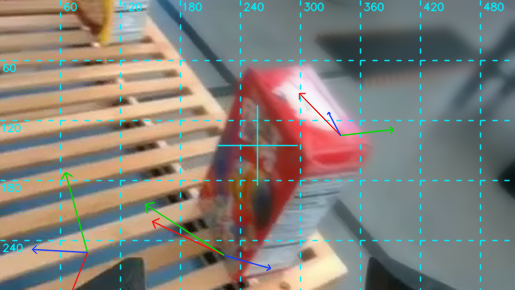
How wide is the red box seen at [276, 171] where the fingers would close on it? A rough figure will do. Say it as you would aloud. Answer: Eight centimetres.
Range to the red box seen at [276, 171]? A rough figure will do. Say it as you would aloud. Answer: Twenty-four centimetres.
